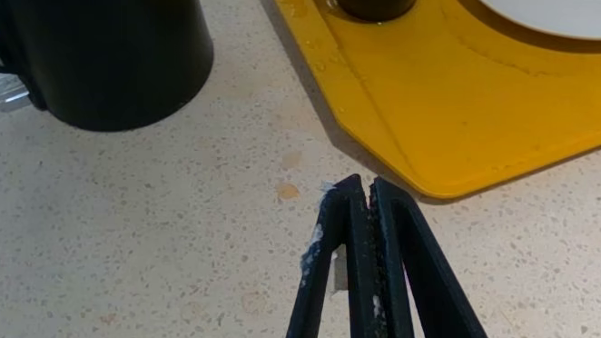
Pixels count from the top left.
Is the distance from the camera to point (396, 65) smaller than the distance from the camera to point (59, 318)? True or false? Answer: False.
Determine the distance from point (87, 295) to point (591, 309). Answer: Close to 0.295 metres.
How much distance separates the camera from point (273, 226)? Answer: Roughly 0.372 metres from the viewpoint.
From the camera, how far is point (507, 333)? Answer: About 0.324 metres from the camera.
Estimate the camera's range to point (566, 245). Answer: Roughly 0.355 metres from the viewpoint.
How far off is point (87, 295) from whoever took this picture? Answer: Close to 0.350 metres.
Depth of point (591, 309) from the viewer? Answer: The camera is 0.331 metres from point (591, 309).
